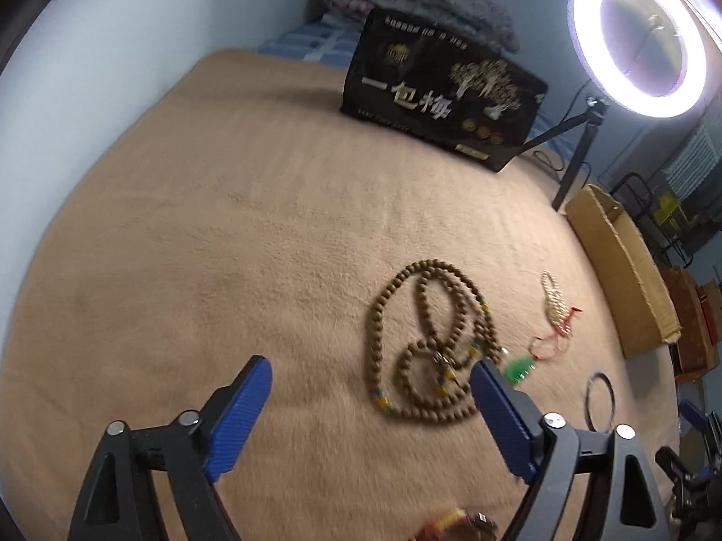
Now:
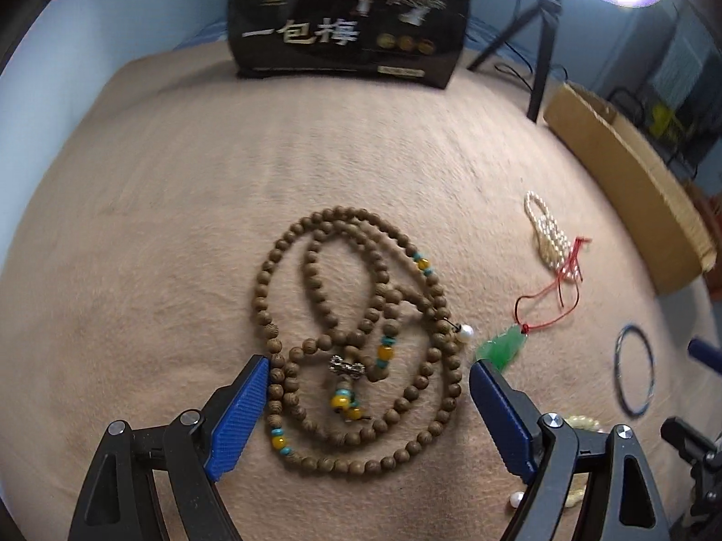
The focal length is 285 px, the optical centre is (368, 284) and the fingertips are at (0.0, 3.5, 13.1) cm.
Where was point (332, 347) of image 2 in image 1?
[435, 347]
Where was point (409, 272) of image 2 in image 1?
[474, 310]
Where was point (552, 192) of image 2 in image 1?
[560, 271]
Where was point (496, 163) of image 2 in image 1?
[528, 245]
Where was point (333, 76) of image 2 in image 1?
[420, 139]
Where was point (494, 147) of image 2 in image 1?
[527, 231]
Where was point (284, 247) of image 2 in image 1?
[403, 278]
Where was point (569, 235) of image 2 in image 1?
[568, 304]
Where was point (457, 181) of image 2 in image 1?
[503, 255]
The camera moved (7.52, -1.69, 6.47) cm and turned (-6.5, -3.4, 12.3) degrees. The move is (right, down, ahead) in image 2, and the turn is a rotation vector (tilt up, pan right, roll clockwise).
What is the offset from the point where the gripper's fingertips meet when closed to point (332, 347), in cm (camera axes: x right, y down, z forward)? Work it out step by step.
In image 1: (435, 347)
Lens distortion: small
Without the rotation = (435, 347) rotated by (6.5, 3.4, -12.3) degrees = (460, 297)
Disparity in x = 460 - 332 = 128 px
Pixels from centre = 460 - 368 = 92 px
Depth = (focal length * move right - pixels from centre * move ahead) / disparity = (285 * 7.52 - 92 * 6.47) / 128 = (2143.2 - 595.24) / 128 = 1547.96 / 128 = 12.1 cm
Right of the camera = (x - centre x) * depth / focal length = (332 - 368) * 12.1 / 285 = -1.5 cm
Down from the camera = (y - centre y) * depth / focal length = (347 - 284) * 12.1 / 285 = 2.7 cm
From the fingertips = (right, down, depth) - fingertips = (-1.5, 2.7, 12.1) - (0.0, 3.5, 13.1) = (-1.5, -0.8, -1.0) cm
Between the fingers? yes
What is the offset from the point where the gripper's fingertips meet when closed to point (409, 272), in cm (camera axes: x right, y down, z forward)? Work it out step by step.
In image 1: (474, 310)
Lens distortion: too large to triangulate
Depth ≈ 14.1 cm
Right of the camera = (x - centre x) * depth / focal length = (409 - 368) * 14.1 / 285 = 2.0 cm
Down from the camera = (y - centre y) * depth / focal length = (272 - 284) * 14.1 / 285 = -0.6 cm
From the fingertips = (right, down, depth) - fingertips = (2.0, -0.6, 14.1) - (0.0, 3.5, 13.1) = (2.0, -4.1, 1.0) cm
Between the fingers? no
